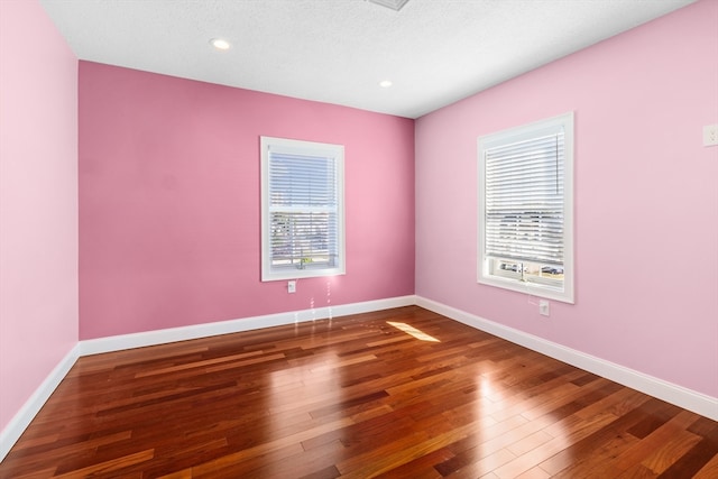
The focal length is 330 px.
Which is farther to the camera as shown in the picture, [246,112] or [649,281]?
[246,112]

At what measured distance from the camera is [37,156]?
2.19m

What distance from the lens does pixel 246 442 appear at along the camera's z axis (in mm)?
1853

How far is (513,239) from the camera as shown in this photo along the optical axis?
3416mm

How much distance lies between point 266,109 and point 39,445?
10.9 feet

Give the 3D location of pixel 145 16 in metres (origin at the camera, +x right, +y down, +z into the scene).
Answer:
(-1.53, -1.60, 2.35)

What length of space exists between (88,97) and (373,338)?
3540mm

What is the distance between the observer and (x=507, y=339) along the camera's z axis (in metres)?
3.42

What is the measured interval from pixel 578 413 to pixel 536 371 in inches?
23.2

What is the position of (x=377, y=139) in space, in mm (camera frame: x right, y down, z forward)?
(252, -1361, 4480)

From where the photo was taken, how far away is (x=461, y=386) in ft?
8.11

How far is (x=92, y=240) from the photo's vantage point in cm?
304

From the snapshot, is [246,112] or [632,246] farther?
[246,112]

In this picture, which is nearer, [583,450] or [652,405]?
[583,450]

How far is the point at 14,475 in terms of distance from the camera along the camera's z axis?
1609mm

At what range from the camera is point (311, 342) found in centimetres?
336

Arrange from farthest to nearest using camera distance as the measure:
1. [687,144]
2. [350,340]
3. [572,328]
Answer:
[350,340]
[572,328]
[687,144]

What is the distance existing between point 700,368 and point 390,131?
3.82 m

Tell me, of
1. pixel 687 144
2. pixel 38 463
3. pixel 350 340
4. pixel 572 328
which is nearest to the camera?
pixel 38 463

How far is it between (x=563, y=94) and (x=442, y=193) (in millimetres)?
1721

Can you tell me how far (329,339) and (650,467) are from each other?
2.53 m

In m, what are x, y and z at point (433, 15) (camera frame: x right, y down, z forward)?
(0.53, -1.58, 2.32)

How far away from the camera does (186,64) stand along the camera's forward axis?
3.06 meters
